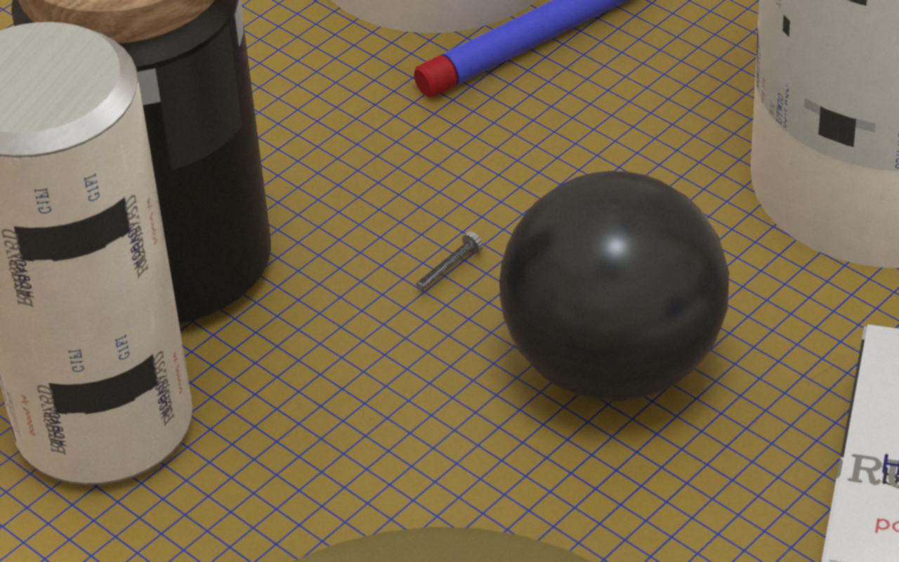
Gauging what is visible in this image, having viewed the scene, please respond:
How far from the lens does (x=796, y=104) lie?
75.8 centimetres

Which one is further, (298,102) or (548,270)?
(298,102)

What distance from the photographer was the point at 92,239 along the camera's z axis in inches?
26.10

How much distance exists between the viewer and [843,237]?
778 millimetres

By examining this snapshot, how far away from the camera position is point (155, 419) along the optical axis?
719 millimetres

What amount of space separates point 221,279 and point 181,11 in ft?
0.330

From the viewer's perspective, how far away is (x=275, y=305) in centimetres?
78.1

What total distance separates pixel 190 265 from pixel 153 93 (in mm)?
68

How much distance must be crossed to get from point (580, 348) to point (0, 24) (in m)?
0.288

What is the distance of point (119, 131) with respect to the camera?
2.131ft

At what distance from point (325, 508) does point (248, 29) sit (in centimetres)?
22.4

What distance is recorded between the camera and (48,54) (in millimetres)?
661

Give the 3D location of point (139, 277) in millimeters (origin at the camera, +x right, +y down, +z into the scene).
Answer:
(-84, -1, 683)

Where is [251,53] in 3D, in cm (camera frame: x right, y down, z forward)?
(-6.8, -7.8, 87.1)

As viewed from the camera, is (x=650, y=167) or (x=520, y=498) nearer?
(x=520, y=498)

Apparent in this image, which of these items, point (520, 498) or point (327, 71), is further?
point (327, 71)

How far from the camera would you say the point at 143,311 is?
2.269 feet
